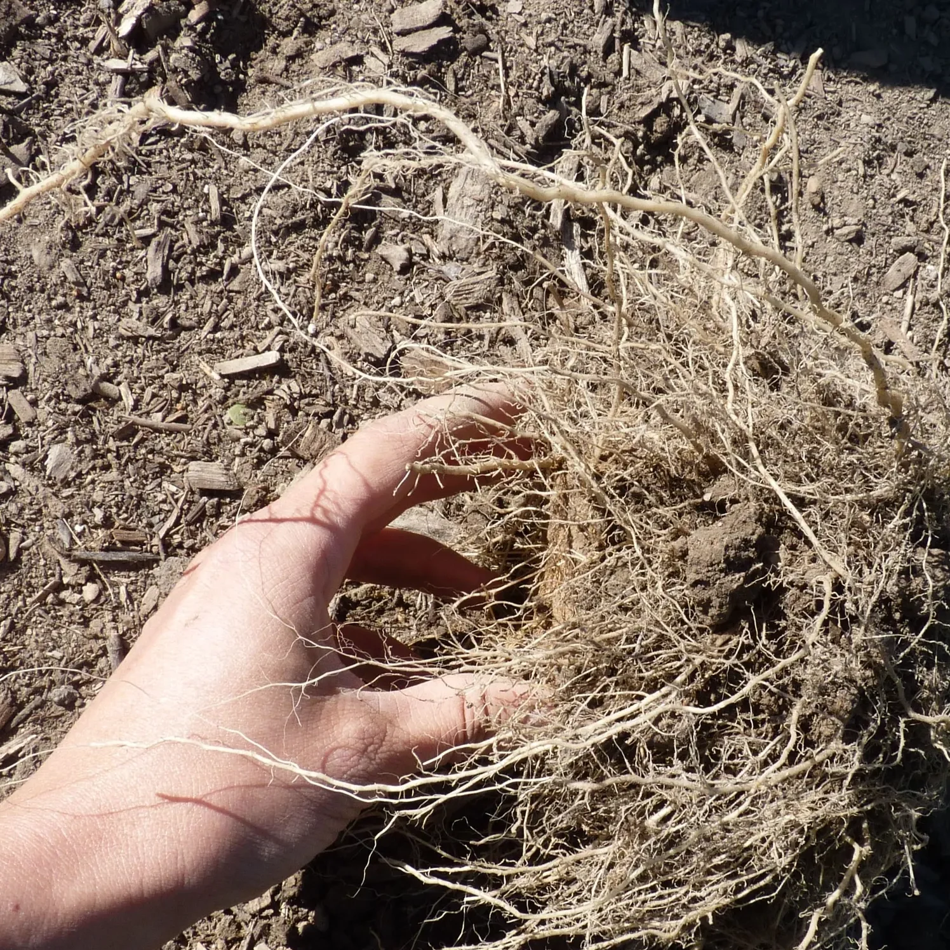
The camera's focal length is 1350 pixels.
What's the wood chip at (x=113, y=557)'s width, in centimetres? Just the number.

0.5

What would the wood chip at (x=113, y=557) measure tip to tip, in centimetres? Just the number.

2.8

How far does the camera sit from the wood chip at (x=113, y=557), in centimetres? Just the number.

41.6

